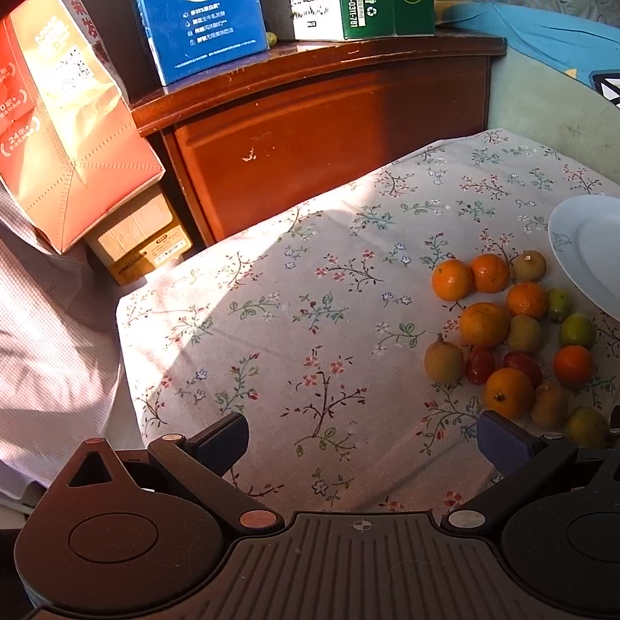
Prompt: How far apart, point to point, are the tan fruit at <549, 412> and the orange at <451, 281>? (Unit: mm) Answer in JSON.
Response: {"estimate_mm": 120}

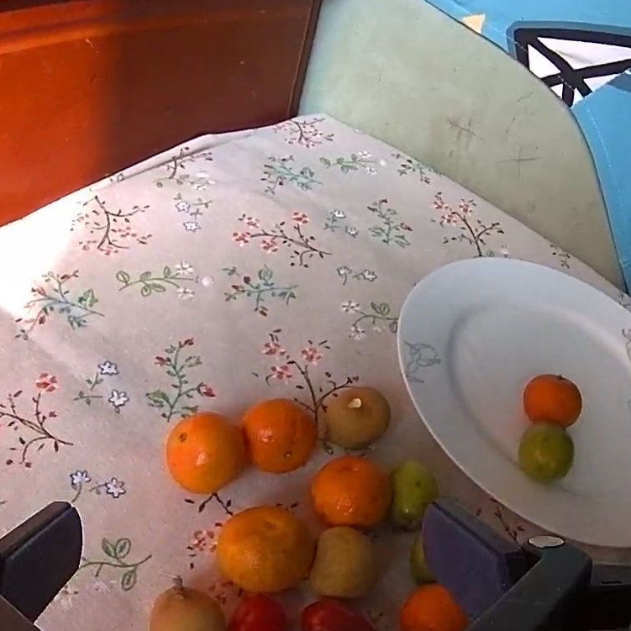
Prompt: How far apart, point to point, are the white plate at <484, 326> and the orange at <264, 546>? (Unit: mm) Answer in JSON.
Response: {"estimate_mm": 208}

